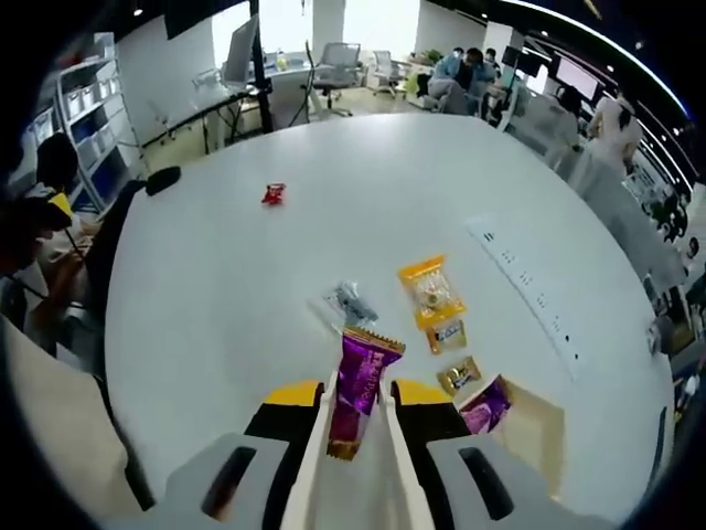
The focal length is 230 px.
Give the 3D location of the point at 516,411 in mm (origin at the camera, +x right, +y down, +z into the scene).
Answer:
(162, 141, 166)

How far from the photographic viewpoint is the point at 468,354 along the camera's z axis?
21.3 centimetres

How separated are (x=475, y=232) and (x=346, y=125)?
0.417 meters

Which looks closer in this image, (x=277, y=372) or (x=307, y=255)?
(x=277, y=372)

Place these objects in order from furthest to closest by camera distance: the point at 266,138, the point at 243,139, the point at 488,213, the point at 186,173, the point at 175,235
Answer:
1. the point at 243,139
2. the point at 266,138
3. the point at 186,173
4. the point at 488,213
5. the point at 175,235

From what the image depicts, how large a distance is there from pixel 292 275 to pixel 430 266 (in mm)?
152

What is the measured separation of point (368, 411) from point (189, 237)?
0.329 meters

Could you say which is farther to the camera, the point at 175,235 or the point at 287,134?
the point at 287,134

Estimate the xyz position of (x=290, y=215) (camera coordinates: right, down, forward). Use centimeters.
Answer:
(-9.2, -7.9, 30.7)

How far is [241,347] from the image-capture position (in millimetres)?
204

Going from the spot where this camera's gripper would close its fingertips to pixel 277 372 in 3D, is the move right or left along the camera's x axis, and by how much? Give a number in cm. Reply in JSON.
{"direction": "left", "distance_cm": 8.6}

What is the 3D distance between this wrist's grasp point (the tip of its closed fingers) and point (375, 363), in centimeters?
0.3

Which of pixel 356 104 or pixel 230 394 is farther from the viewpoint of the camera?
pixel 356 104

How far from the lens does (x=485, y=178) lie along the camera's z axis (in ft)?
1.346

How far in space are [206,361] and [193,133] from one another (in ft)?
12.266

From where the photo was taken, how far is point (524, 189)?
0.413 meters

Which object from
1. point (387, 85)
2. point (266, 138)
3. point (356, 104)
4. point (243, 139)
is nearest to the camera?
point (266, 138)

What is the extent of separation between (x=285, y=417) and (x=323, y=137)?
20.69 inches

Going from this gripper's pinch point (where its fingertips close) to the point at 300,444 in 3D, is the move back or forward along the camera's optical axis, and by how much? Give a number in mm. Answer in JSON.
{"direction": "back", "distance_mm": 71}

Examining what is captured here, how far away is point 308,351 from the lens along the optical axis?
20.9cm

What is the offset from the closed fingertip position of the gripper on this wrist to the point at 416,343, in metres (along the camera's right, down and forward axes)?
(0.047, 0.015, 0.091)

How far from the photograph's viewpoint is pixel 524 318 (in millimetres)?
237

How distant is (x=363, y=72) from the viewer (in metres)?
3.183

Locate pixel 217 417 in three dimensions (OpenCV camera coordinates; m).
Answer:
(-0.133, 0.138, 0.162)

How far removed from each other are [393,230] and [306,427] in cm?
26.7

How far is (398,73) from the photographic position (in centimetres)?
289.3

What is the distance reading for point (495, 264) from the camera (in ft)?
0.923
